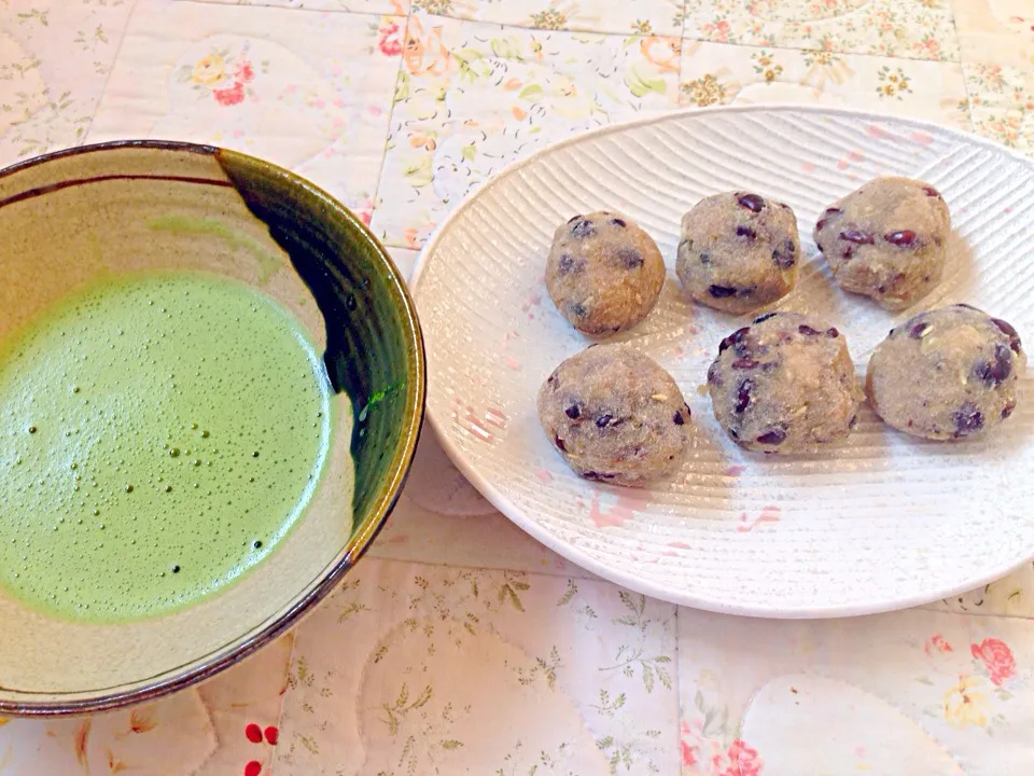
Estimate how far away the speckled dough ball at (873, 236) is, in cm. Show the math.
Endpoints: (812, 235), (949, 235)
Physical span: about 3.6 cm
Span in pixels = 949 - 812 = 137 px
Focal length: about 1020 px
Distance = focal length * physical span / span in pixels = 1020 * 3.6 / 137 = 26.8 cm
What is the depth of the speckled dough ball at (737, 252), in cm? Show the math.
Endpoints: (676, 254), (800, 254)
Physical span: about 3.2 cm
Span in pixels = 800 - 676 = 124 px
Distance = focal length * physical span / span in pixels = 1020 * 3.2 / 124 = 26.3 cm
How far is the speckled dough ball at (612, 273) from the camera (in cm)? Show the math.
Endpoints: (605, 211), (605, 336)
Physical span: about 3.2 cm
Span in pixels = 336 - 211 = 125 px
Distance = focal length * physical span / span in pixels = 1020 * 3.2 / 125 = 26.1 cm
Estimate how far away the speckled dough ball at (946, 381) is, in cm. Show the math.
Endpoints: (866, 372), (1024, 372)
Physical span: about 3.8 cm
Span in pixels = 1024 - 866 = 158 px
Distance = focal length * physical span / span in pixels = 1020 * 3.8 / 158 = 24.5 cm
